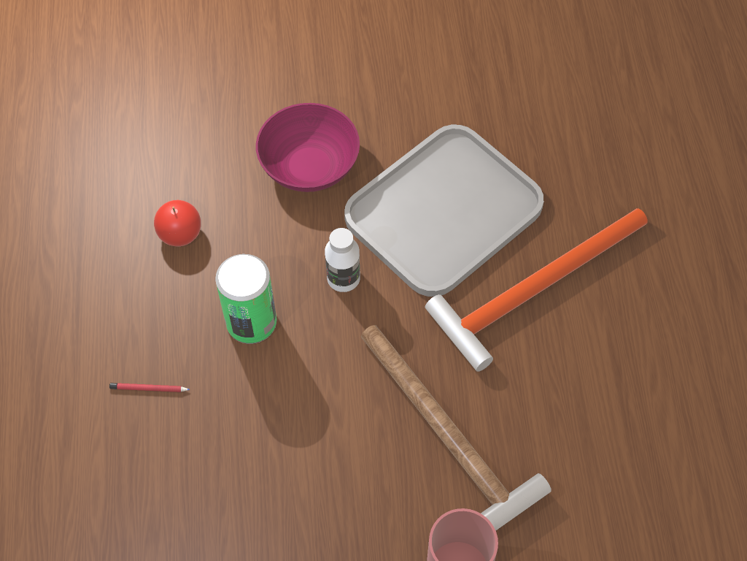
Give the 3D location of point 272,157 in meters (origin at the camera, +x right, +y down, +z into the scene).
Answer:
(-0.140, -0.170, 1.736)

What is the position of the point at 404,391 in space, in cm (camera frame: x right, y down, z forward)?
(3.9, 13.8, 156.0)

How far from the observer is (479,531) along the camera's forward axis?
4.652 feet

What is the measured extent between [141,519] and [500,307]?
20.47 inches

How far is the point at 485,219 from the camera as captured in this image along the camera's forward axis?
1.699 meters

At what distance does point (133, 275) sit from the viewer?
1.664 meters

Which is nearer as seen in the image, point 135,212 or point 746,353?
point 746,353

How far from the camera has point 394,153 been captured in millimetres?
1759

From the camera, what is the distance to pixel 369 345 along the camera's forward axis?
159.0 cm

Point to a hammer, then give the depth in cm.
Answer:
(524, 290), 161.9 cm

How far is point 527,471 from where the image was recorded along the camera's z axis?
1523 millimetres

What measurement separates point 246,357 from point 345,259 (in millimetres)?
179

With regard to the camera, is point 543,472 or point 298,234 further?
point 298,234

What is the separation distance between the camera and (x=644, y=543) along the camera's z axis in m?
1.477

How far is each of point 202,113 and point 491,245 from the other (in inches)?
18.18

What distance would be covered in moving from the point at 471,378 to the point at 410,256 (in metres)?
0.192

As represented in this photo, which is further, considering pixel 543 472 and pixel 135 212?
pixel 135 212

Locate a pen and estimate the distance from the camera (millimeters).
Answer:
(147, 387), 1574 millimeters

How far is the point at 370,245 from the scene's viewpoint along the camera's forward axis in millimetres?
1668
